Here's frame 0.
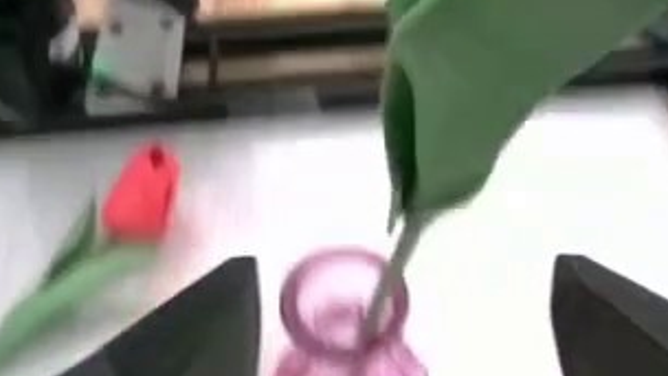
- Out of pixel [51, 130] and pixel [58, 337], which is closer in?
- pixel [58, 337]
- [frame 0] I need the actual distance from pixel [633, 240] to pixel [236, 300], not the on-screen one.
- 30.5 cm
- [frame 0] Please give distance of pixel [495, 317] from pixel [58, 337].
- 19.8 cm
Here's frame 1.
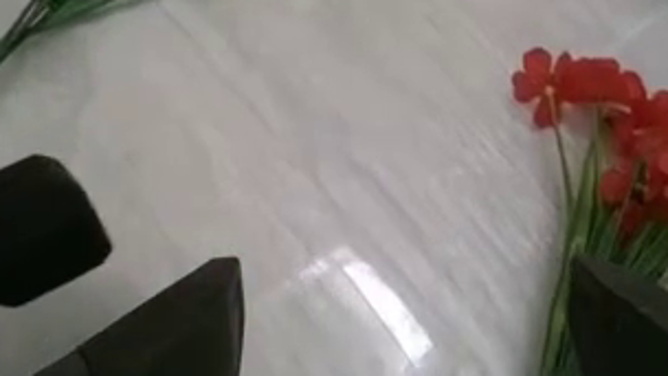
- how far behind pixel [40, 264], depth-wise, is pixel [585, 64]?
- 13.2 cm
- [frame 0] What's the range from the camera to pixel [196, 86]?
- 40.0 cm
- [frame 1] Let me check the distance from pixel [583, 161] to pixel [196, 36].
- 19.7 cm
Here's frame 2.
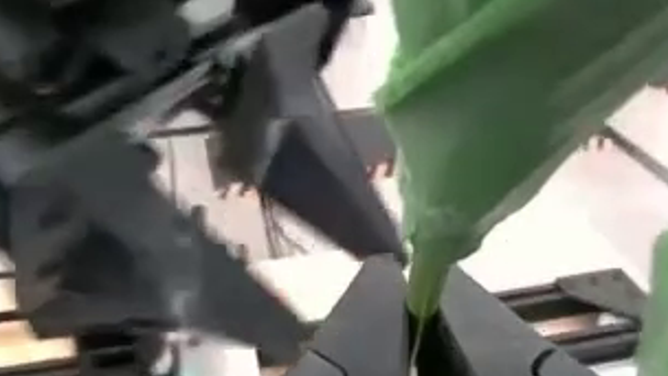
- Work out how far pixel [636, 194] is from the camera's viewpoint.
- 221.6 cm
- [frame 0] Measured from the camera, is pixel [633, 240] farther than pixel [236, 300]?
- yes
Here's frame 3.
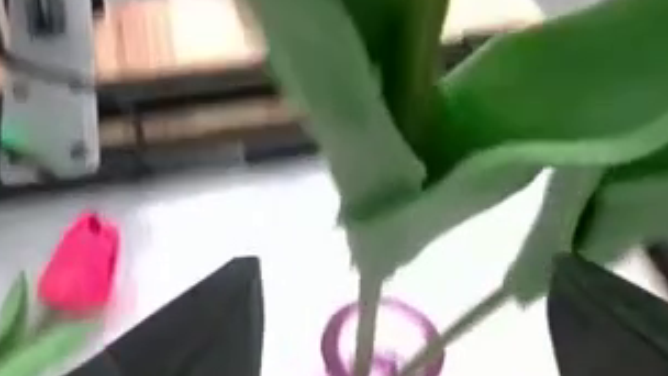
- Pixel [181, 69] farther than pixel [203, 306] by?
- 35.5 cm
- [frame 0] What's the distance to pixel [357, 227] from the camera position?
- 35.8 cm
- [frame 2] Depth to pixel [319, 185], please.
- 20.7 cm
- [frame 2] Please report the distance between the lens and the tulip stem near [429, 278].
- 8.8 cm
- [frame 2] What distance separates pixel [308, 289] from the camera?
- 57.4 cm
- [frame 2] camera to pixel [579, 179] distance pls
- 230.1 cm
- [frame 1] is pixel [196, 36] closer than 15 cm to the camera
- no
